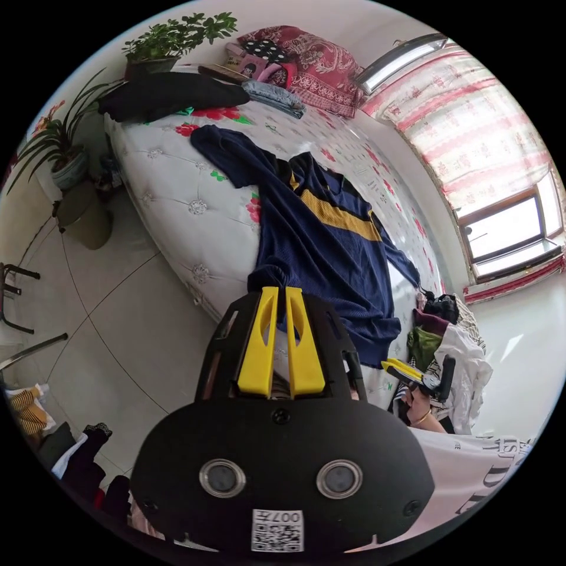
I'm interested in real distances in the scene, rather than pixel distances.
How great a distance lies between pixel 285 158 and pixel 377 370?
713 millimetres

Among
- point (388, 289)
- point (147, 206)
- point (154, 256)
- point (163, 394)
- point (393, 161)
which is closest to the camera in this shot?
point (147, 206)

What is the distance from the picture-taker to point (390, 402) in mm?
428

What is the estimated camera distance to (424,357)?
492 mm

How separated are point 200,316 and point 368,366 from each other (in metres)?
0.948

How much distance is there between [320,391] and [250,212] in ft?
1.109

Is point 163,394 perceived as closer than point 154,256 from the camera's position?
Yes

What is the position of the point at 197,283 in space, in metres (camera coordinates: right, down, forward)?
(-0.154, -0.007, 0.267)

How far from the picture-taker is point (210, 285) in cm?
26.5

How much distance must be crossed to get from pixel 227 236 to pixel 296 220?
6.26 inches

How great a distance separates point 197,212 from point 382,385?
0.667 metres

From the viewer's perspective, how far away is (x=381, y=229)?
0.616 meters

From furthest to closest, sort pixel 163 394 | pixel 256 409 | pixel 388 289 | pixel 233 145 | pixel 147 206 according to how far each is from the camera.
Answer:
pixel 163 394
pixel 388 289
pixel 233 145
pixel 147 206
pixel 256 409

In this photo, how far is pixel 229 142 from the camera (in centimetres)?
30.4

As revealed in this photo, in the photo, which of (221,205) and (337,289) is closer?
(221,205)

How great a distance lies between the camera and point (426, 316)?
59.3 centimetres

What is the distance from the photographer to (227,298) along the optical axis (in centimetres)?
27.0

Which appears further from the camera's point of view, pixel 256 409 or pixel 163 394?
pixel 163 394

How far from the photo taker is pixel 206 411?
45 millimetres

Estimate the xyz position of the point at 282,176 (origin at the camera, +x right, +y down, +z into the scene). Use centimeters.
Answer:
(-0.6, -27.7, 36.3)

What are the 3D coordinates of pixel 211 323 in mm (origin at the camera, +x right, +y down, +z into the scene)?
(-468, 233, 975)

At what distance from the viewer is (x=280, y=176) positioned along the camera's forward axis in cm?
36.1

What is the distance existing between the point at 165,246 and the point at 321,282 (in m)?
0.337
